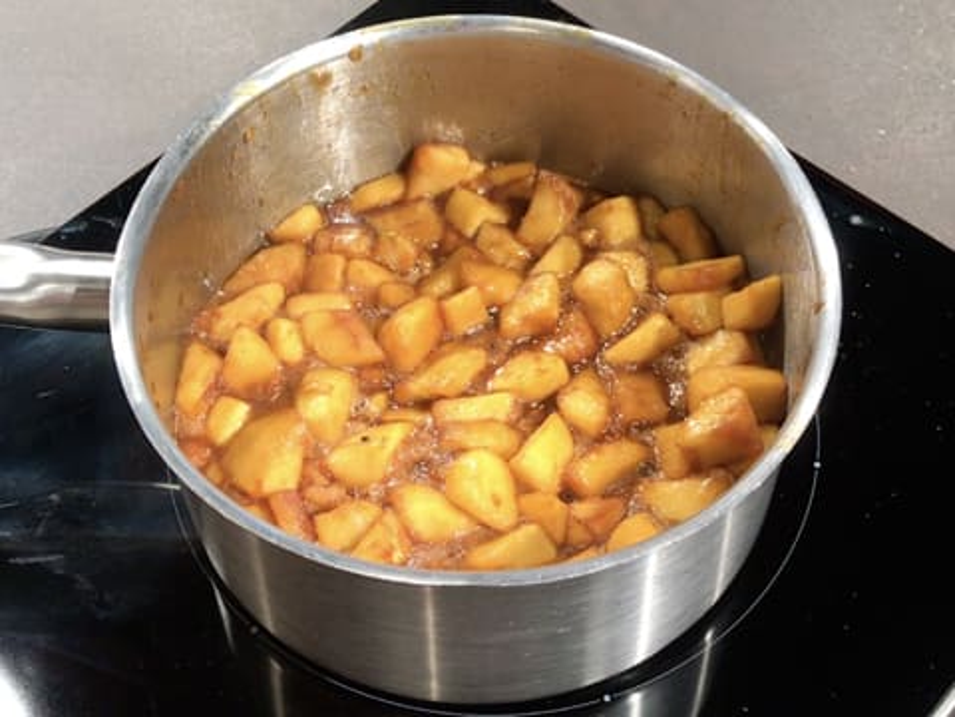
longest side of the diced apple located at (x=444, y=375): 27 millimeters
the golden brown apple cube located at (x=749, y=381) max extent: 27 millimeters
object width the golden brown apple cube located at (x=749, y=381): 15 millimeters
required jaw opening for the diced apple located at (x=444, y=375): 12 millimeters
